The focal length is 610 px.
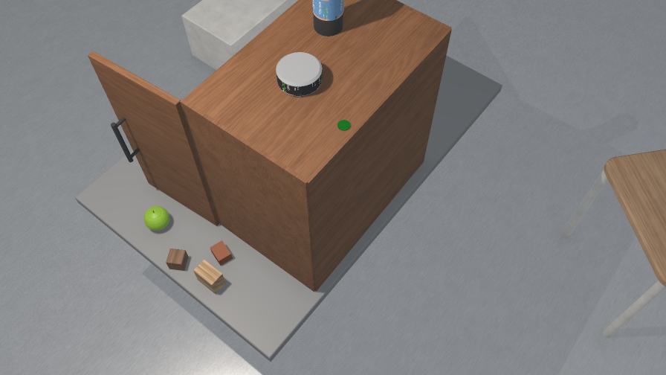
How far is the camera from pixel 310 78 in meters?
1.10

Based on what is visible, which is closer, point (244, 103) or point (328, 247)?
point (244, 103)

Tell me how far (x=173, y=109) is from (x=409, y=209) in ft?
4.40

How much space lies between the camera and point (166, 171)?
1.42 meters

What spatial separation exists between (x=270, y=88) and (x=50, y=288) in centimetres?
144.7

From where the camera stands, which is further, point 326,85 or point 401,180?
point 401,180

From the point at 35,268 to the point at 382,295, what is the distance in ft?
4.10

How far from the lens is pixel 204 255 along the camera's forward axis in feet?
4.80

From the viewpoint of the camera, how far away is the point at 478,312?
6.877 feet

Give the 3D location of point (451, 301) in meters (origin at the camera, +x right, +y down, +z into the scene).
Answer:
(0.412, 0.397, 2.117)

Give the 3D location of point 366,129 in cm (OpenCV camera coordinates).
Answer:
(6.2, -10.7, 111.7)

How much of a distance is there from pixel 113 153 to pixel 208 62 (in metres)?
0.59

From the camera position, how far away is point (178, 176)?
1.40 metres

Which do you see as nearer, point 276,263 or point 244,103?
point 244,103

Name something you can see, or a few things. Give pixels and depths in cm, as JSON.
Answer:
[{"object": "block", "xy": [209, 277], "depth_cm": 137.6}, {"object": "cube", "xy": [177, 259], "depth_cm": 141.8}, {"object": "can", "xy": [299, 74], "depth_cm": 110.7}]

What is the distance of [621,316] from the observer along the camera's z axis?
1917 millimetres

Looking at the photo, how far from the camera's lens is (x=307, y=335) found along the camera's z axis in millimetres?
2053

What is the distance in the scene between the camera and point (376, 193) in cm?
139.4
